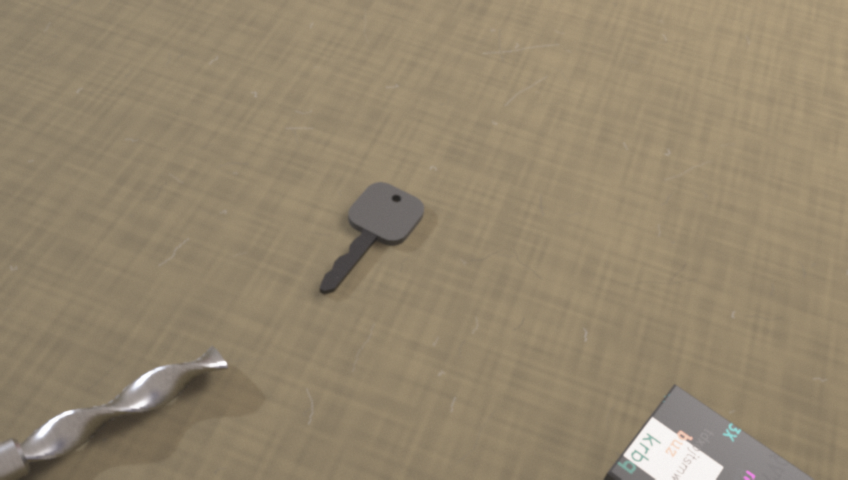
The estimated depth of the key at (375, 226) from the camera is 36 cm.
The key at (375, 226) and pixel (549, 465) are 11 cm apart.
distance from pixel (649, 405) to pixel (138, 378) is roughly 17 cm
